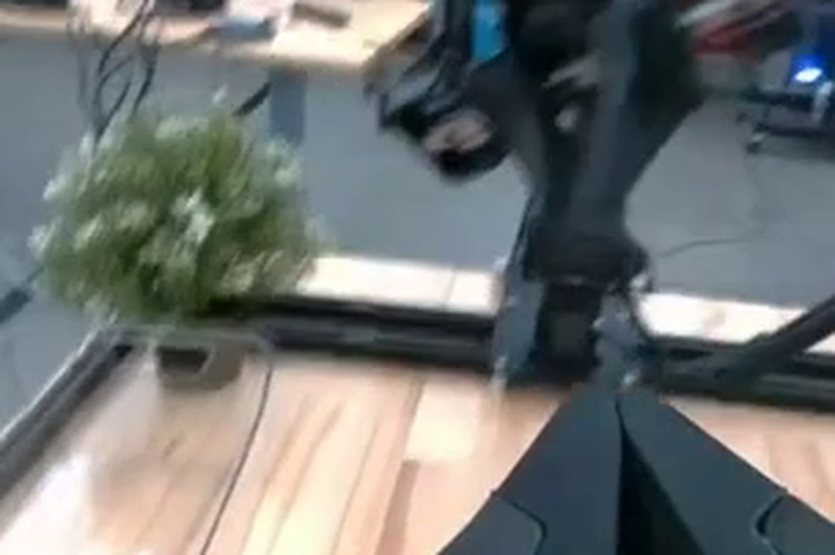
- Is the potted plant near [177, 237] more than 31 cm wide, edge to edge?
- no
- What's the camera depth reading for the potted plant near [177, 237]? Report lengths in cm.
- 60 cm
